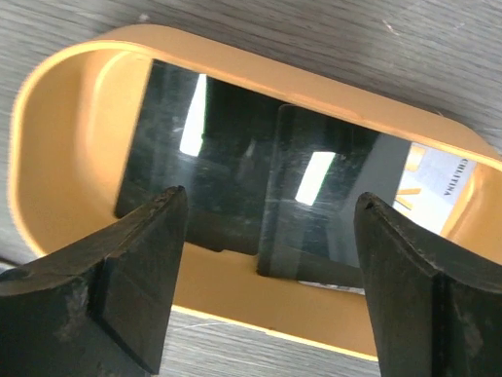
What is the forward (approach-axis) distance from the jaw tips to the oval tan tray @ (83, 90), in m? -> 0.042m.
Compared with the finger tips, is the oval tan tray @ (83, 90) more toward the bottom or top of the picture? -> Top.
